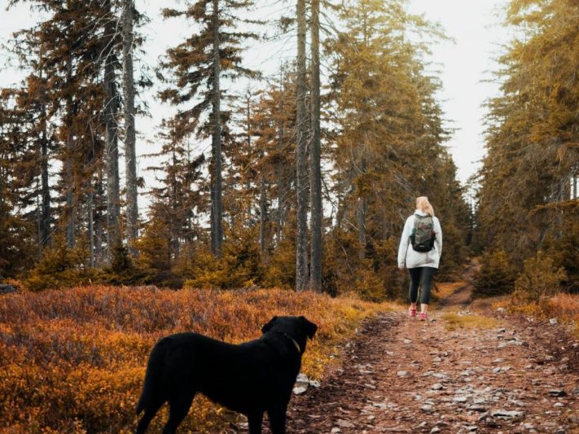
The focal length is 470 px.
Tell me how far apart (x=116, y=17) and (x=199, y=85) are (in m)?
5.37

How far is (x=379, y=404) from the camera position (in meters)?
6.00

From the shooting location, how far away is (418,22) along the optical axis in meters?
23.8

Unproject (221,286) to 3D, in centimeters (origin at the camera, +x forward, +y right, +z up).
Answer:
(1445, -211, -216)

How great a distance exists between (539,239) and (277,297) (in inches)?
834

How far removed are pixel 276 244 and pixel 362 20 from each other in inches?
497

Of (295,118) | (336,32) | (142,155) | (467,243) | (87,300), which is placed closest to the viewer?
(87,300)

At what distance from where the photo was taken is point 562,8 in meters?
13.7

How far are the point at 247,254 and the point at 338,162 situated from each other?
5322mm

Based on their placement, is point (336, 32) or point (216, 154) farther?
point (216, 154)

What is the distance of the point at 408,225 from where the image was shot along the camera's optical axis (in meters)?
10.9

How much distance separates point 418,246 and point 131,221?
34.9 ft

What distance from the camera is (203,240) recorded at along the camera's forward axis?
35.0 meters

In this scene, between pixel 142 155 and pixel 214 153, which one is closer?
pixel 214 153

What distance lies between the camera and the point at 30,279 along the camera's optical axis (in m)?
13.7

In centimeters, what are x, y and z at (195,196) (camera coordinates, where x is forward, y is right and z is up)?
(3249, -663, 143)

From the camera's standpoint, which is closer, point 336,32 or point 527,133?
point 336,32

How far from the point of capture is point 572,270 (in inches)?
834

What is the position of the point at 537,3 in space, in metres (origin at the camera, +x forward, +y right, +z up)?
(15.12, 7.91, 6.80)

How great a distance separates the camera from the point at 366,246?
83.8ft

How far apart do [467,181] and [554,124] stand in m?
52.3

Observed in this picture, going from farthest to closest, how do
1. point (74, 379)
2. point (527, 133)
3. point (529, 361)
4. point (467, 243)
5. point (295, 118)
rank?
point (467, 243)
point (527, 133)
point (295, 118)
point (529, 361)
point (74, 379)

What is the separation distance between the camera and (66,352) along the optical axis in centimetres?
592
